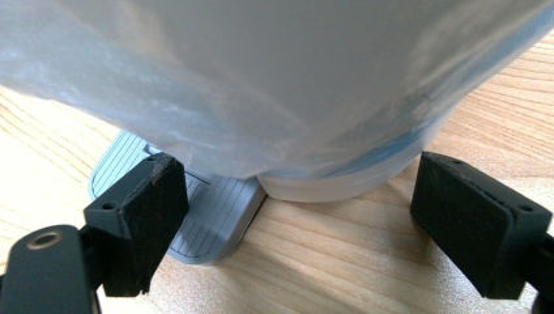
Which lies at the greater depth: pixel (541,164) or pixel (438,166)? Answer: Pixel (541,164)
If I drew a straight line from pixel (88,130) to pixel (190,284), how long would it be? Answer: 10 cm
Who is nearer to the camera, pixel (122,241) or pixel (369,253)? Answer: Pixel (122,241)
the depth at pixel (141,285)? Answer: 7 cm
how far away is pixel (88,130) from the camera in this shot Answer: 14 cm
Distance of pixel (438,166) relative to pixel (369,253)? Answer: 4 cm
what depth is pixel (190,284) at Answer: 10 cm
